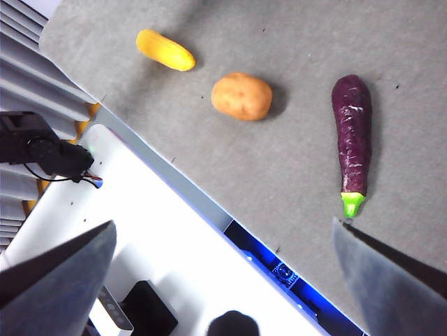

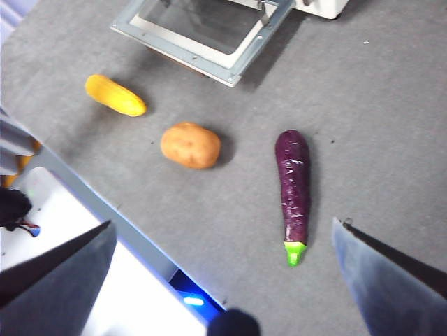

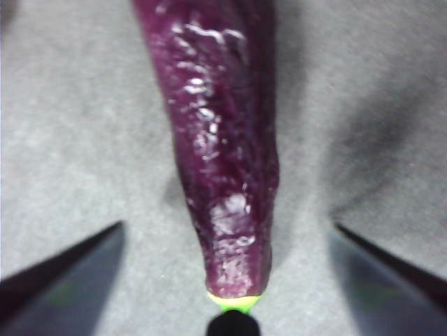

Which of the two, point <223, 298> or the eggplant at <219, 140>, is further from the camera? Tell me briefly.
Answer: Looks like point <223, 298>.
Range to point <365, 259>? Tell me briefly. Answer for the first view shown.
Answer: That's 4.2in.
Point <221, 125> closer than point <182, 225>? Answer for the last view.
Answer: yes
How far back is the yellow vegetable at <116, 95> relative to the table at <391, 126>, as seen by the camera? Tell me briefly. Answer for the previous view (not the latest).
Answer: The yellow vegetable at <116, 95> is 4.6in farther back.
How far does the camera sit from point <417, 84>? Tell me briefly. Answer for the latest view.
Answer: The camera is 4.6in from point <417, 84>.
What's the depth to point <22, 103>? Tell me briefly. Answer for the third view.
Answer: Roughly 5.9in.
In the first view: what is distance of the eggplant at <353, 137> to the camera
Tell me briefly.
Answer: Somewhere near 14.2in.
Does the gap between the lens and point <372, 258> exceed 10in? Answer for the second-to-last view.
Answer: no
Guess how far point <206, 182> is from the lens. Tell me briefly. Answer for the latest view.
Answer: That's 4.2in.
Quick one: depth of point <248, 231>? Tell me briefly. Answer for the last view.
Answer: 4.4in from the camera.
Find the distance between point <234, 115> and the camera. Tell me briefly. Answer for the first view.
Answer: Depth: 17.3in.
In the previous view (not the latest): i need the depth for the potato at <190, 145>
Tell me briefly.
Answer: I'd estimate 16.8in.
